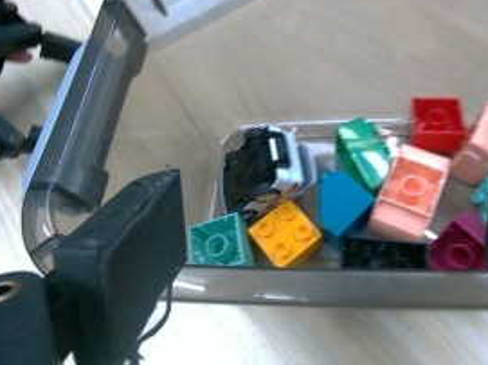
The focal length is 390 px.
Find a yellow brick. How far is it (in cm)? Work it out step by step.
Location: (285, 234)
Edges: (268, 214), (304, 261)
Size in the image = sqrt((304 - 268)^2 + (261 - 214)^2) = 59 px
Real size ≈ 3.5 cm
Distance = focal length * real size / size in the image = 390 * 3.5 / 59 = 23.1 cm
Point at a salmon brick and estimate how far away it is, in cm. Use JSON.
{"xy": [411, 191], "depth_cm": 23.4}
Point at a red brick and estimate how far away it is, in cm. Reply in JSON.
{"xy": [436, 121], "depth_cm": 26.0}
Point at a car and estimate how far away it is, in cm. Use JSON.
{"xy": [269, 169], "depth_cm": 21.7}
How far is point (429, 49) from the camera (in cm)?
23.8
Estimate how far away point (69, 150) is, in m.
0.148
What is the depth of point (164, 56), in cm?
21.4
